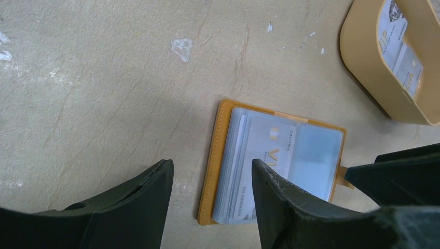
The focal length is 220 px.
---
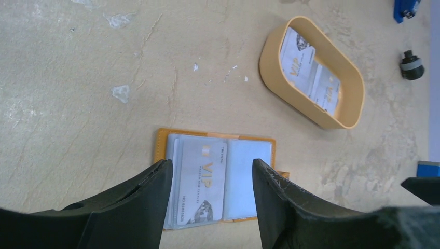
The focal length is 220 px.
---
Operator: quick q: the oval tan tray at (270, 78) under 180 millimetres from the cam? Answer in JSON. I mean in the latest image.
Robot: {"value": false}
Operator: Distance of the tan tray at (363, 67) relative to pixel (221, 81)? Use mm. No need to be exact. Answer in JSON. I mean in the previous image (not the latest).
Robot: {"value_mm": 156}
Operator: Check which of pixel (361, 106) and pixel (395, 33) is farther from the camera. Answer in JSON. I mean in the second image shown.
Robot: {"value": "pixel (395, 33)"}
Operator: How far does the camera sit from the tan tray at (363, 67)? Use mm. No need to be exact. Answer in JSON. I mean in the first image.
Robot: {"value_mm": 229}
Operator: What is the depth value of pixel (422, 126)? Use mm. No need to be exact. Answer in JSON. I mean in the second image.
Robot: {"value_mm": 589}
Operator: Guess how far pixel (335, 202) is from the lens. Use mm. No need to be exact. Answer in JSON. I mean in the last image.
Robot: {"value_mm": 379}
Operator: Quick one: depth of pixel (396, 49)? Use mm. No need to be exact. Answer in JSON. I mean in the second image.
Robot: {"value_mm": 521}
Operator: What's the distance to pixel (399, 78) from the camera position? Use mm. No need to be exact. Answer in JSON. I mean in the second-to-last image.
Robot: {"value_mm": 284}
